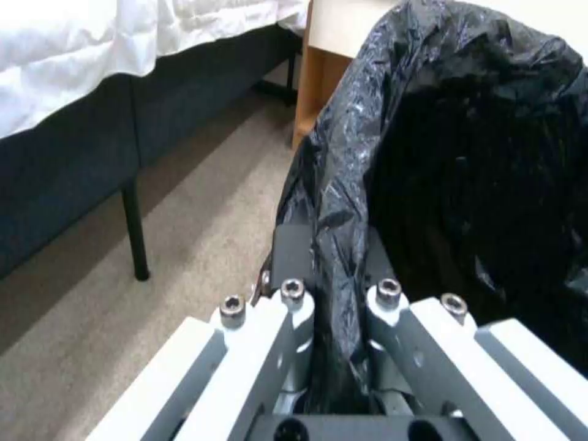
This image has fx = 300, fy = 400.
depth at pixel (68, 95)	10.7 inches
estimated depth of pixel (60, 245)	25.1 inches
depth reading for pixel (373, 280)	3.9 inches
